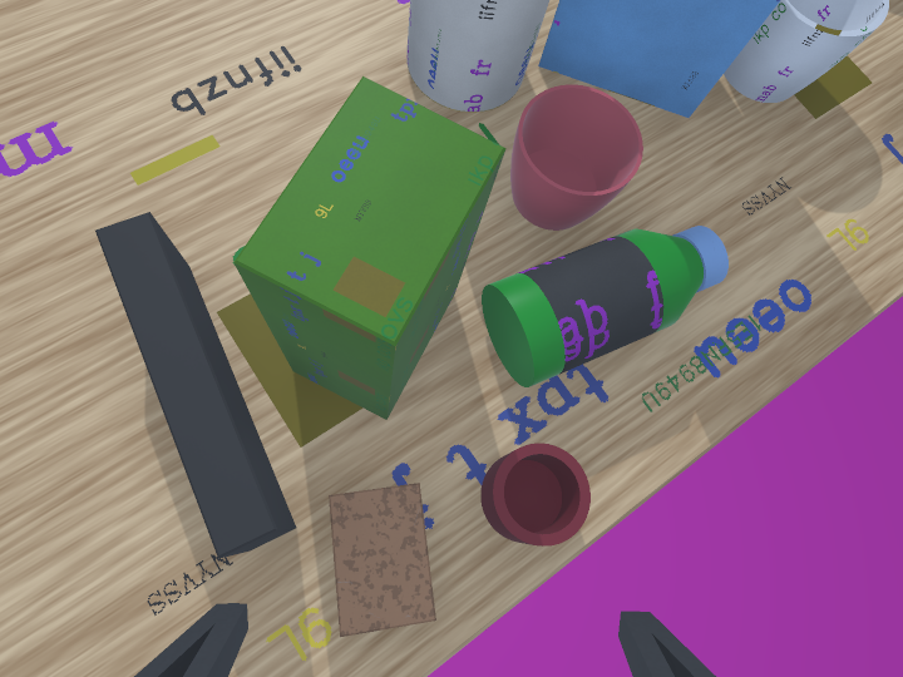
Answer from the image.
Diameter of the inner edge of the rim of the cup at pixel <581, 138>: 0.055 m
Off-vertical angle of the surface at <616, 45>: 0°
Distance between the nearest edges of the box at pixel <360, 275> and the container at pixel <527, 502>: 0.051 m
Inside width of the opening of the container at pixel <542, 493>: 0.032 m
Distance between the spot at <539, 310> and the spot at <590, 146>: 0.114 m
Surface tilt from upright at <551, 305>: 88°
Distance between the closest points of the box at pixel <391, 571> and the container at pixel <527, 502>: 0.027 m
